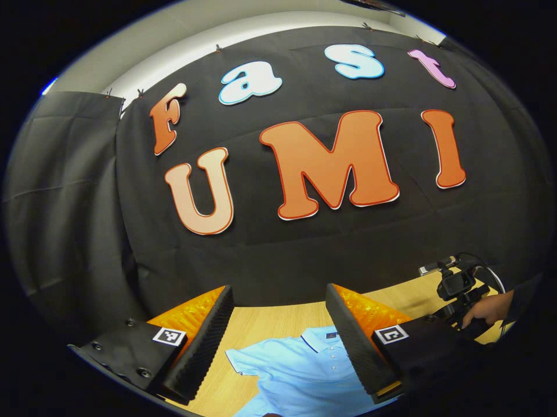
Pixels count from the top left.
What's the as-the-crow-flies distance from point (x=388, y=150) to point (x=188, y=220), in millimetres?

751 millimetres

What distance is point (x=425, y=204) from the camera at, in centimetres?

46.2 centimetres

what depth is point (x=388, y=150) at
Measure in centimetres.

47.1 centimetres

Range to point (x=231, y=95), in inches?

22.0 inches

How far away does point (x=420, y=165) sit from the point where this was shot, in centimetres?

45.0 centimetres

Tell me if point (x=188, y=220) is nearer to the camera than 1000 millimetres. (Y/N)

Y

